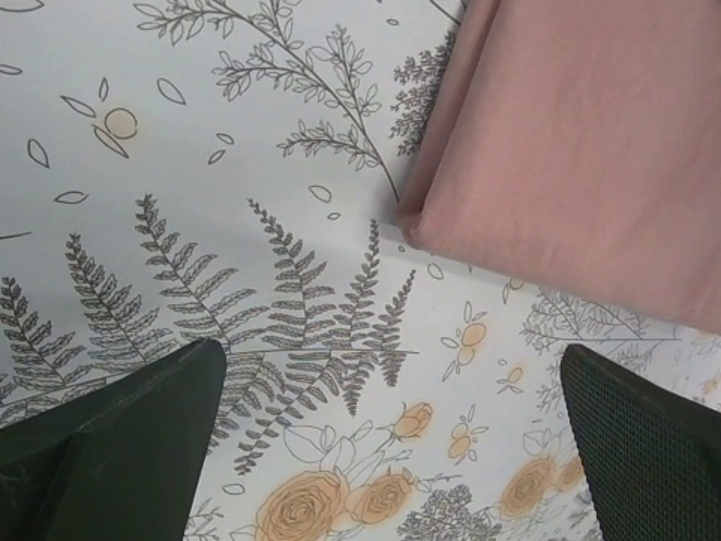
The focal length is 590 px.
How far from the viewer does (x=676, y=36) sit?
8.47 inches

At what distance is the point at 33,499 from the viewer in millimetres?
75

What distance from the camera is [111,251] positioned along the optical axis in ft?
0.507

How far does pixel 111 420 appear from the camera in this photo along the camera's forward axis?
0.309ft

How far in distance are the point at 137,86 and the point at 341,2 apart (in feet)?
0.191

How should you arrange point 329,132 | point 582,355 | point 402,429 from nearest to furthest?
point 582,355, point 329,132, point 402,429

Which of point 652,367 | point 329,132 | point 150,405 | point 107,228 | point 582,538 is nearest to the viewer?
point 150,405

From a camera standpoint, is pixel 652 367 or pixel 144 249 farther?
pixel 652 367

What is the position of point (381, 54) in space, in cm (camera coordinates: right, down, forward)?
(0.6, -6.3, 17.2)

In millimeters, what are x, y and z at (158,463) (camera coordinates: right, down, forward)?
(-38, 36, 111)

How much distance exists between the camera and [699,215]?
0.262 metres

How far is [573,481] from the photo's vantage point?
0.345m

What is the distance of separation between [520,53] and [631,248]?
10.8cm

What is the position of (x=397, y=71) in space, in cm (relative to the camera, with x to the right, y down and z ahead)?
(1.1, -5.9, 17.6)

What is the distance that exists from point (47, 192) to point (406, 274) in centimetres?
11.5

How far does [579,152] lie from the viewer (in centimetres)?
20.5

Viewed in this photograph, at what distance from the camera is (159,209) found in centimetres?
15.7

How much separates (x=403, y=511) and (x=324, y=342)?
11.1cm

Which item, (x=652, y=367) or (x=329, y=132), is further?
(x=652, y=367)

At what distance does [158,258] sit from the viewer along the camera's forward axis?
162mm

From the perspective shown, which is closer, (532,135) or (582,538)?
(532,135)

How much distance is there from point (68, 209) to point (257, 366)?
0.247ft

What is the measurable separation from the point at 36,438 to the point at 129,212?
3.12 inches
